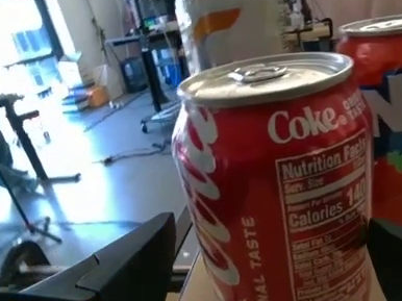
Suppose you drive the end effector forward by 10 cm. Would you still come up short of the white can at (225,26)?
Nope.
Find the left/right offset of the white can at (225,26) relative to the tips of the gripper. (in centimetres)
left by 2.1
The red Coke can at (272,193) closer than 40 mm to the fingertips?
Yep.
